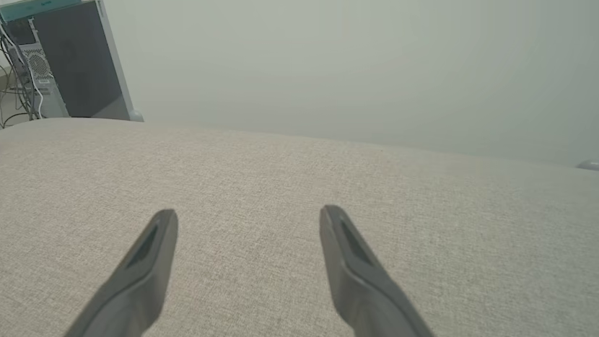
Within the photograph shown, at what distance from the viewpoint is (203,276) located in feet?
0.721

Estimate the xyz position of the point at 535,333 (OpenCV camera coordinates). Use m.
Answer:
(0.118, 0.084, 0.191)

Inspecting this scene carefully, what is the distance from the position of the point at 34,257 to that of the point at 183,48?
24.60 inches

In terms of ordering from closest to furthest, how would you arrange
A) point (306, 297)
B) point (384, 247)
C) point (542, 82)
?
1. point (306, 297)
2. point (384, 247)
3. point (542, 82)

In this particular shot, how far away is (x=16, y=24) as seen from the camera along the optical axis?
1.256 meters

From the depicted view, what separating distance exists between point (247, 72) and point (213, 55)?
83mm

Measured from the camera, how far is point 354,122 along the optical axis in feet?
2.368

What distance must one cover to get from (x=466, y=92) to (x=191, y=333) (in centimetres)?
59.5

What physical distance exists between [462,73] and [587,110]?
7.25 inches

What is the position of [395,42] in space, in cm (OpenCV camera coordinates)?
(15.4, -20.6, 62.9)

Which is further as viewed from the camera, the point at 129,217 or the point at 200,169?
the point at 200,169

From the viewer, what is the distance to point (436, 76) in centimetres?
63.6

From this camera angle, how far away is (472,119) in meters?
0.652

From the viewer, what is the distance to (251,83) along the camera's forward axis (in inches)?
29.60

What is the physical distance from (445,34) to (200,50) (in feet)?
1.511

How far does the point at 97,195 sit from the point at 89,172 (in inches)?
2.15

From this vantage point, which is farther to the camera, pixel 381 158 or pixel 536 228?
pixel 381 158

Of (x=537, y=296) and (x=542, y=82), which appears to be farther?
(x=542, y=82)

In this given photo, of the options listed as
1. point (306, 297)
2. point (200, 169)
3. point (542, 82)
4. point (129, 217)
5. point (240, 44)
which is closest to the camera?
point (306, 297)

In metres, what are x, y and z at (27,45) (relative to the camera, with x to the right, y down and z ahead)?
(-1.096, -0.505, 1.305)

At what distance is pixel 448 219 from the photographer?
274 mm

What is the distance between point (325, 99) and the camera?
2.352 ft

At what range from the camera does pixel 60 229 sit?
26.1cm
